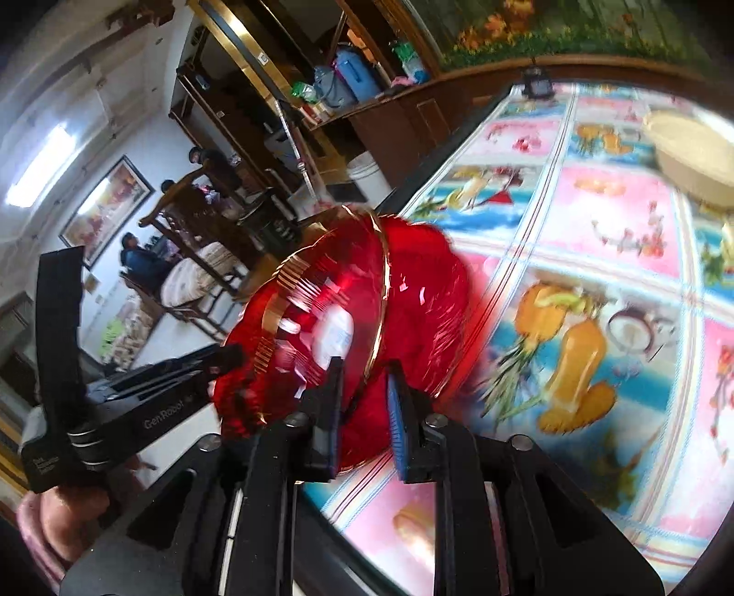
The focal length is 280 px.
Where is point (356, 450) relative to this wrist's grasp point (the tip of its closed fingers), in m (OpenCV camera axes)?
(-0.005, 0.040, 0.001)

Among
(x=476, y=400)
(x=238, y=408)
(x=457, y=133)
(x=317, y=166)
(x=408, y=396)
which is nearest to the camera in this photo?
(x=408, y=396)

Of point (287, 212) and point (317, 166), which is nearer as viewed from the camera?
point (287, 212)

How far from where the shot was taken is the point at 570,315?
0.138 metres

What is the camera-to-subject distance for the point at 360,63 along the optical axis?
3.823ft

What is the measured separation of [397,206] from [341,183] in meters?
1.969

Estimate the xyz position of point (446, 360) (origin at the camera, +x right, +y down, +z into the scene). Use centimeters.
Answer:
(4.2, 3.0, 13.6)

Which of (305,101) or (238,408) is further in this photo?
(305,101)

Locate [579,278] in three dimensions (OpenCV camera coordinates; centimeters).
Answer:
(14.3, -1.5, 14.7)

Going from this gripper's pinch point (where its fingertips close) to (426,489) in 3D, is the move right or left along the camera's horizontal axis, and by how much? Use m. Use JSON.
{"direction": "right", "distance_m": 0.031}

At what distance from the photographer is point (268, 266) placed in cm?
108.3

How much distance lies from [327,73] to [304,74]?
407mm

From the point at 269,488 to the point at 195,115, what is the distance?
16.404 ft

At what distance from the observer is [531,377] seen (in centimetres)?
13.1

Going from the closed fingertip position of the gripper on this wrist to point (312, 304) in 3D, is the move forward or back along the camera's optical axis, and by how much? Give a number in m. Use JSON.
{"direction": "forward", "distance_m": 0.077}

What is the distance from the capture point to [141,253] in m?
2.300

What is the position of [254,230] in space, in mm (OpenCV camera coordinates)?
(-404, -256, 972)

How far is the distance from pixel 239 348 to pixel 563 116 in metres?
0.507

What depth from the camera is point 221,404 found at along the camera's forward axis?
0.171 meters

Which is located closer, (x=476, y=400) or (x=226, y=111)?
(x=476, y=400)

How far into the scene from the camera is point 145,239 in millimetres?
3236

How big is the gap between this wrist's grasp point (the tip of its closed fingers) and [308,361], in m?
0.077

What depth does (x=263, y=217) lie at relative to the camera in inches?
37.53

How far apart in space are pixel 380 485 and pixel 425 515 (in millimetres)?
31

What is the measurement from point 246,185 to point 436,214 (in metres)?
3.480

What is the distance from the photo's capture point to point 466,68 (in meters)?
0.929

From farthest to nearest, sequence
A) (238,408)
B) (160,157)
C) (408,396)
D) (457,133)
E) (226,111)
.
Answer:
(160,157) → (226,111) → (457,133) → (238,408) → (408,396)
